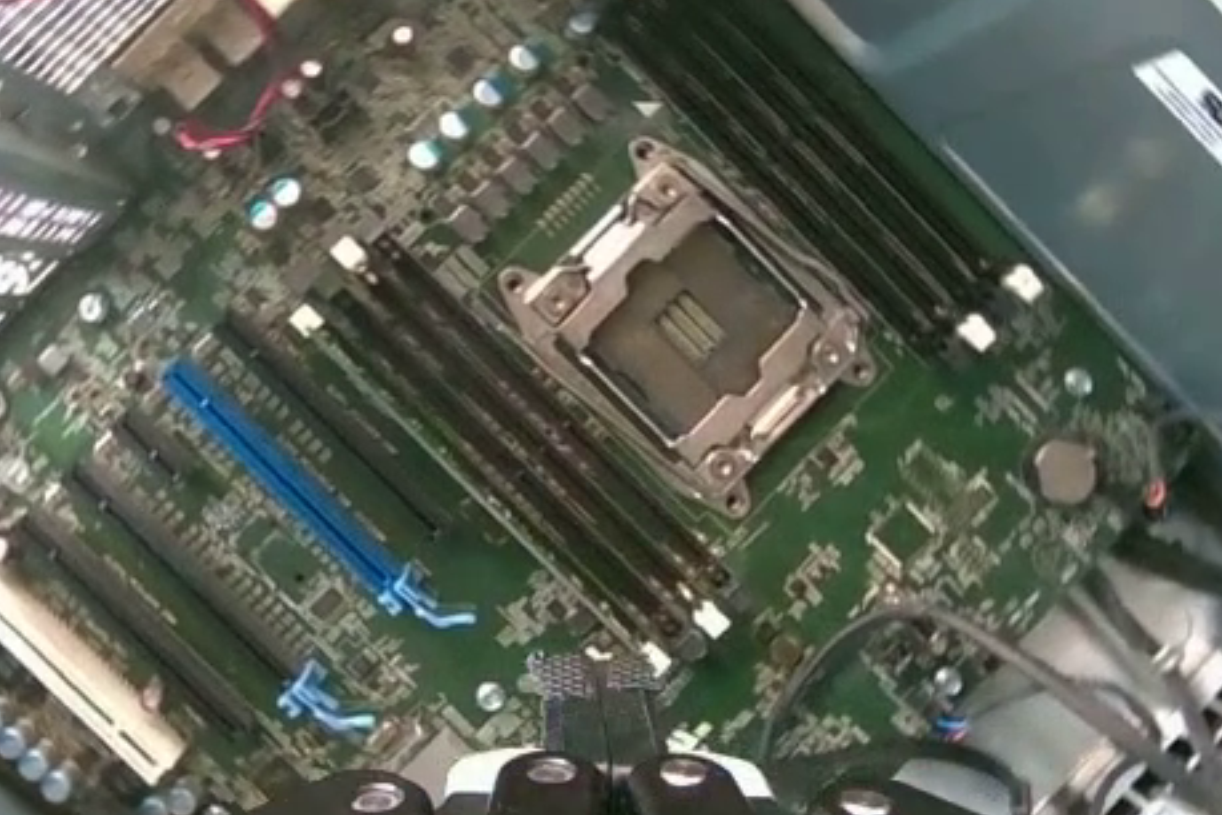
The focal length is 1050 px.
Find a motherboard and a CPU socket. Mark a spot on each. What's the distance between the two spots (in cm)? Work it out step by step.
Motherboard: at (576, 328), depth ≈ 31.2 cm
CPU socket: at (682, 318), depth ≈ 32.1 cm
Difference in the image plane ≈ 3.3 cm
Depth difference = 32.1 - 31.2 = 0.9 cm
Straight-line distance = √(difference in the image plane² + depth difference²) = √(3.3² + 0.9²) = 3.4 cm
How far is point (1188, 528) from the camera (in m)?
0.346
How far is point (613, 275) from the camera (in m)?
0.313
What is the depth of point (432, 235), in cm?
31.8
